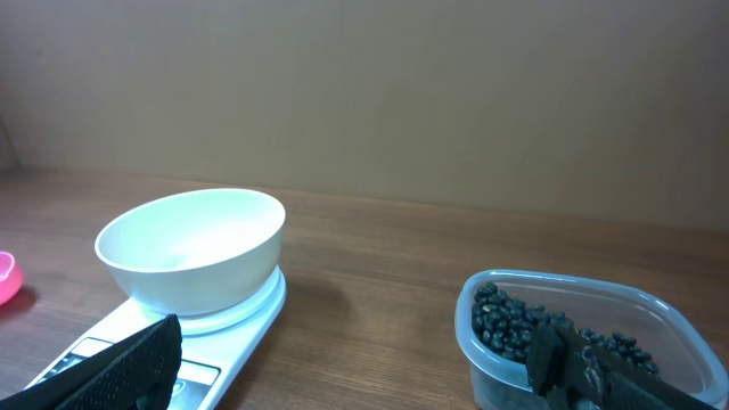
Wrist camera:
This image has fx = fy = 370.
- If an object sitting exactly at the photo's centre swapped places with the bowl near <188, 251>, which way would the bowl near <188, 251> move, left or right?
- right
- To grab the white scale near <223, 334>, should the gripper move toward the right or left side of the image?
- left
